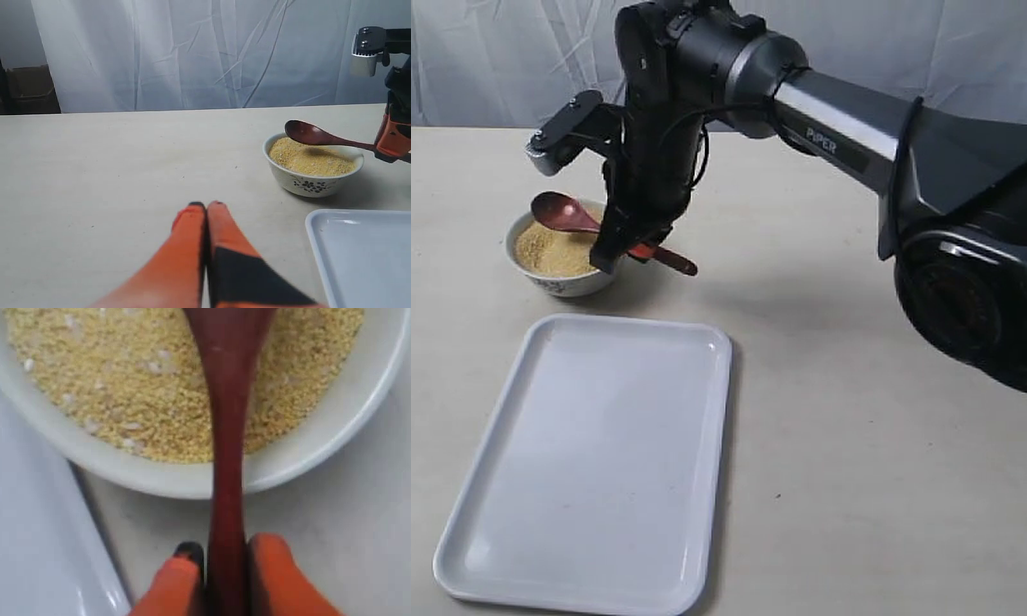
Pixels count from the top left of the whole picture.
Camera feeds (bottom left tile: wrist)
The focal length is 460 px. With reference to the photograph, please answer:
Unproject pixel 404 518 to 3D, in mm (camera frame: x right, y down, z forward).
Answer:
(89, 25, 202)

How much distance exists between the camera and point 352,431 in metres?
0.139

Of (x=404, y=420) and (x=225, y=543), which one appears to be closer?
(x=225, y=543)

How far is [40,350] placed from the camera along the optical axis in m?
0.138

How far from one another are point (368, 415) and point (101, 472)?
0.082 m

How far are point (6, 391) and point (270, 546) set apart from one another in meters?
0.084

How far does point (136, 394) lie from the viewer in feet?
0.461

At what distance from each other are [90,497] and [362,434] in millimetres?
120

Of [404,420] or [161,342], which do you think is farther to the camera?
[404,420]

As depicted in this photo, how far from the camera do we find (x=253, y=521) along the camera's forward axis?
0.647 ft

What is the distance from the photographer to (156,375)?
0.141m

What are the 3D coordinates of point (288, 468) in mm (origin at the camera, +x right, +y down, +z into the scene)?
(25, 2, 139)

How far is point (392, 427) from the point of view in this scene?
0.655 ft

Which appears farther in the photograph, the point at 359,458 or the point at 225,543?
the point at 359,458

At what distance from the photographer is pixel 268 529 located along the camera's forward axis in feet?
0.650

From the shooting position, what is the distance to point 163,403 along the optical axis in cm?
14.1

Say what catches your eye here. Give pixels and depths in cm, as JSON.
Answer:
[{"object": "spoon", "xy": [226, 389], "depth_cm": 10.4}, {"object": "grain", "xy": [104, 350], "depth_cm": 14.2}]

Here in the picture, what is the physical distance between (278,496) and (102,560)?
7.8cm
